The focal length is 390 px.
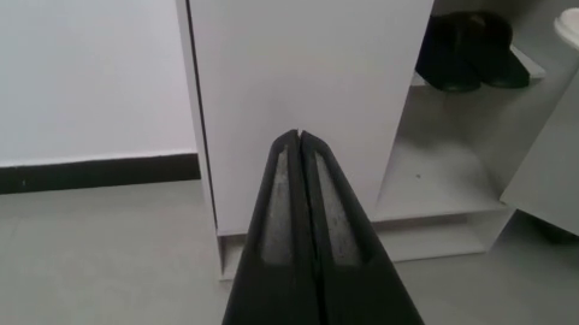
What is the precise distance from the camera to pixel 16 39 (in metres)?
0.572

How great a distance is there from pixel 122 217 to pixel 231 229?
308 millimetres

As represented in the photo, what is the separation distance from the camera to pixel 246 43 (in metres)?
0.362

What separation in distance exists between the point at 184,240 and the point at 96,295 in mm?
167

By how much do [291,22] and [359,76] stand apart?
0.098m

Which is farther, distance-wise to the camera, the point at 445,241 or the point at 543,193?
the point at 445,241

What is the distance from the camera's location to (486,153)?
68.3 centimetres

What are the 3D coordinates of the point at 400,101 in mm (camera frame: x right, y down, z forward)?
(123, -68, 449)

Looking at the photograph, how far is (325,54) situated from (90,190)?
1.979 ft

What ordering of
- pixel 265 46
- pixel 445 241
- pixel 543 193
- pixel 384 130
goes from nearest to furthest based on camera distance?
1. pixel 265 46
2. pixel 384 130
3. pixel 543 193
4. pixel 445 241

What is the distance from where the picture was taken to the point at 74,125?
0.689 metres

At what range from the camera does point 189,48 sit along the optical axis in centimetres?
34.6

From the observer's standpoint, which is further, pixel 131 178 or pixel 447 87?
pixel 131 178

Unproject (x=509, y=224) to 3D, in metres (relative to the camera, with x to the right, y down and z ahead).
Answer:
(0.429, 0.121, 0.793)

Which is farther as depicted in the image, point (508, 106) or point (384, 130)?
point (508, 106)

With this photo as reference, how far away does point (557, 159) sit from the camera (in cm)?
54.3

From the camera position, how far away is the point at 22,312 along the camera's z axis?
1.948 feet

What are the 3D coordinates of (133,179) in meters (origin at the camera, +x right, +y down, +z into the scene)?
(-0.317, 0.035, 0.780)

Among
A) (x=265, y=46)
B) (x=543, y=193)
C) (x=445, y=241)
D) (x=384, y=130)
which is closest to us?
(x=265, y=46)

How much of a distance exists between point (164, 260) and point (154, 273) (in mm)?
28

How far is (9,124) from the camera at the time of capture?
0.664 metres

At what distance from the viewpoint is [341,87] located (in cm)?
41.9

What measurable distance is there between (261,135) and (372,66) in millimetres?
138
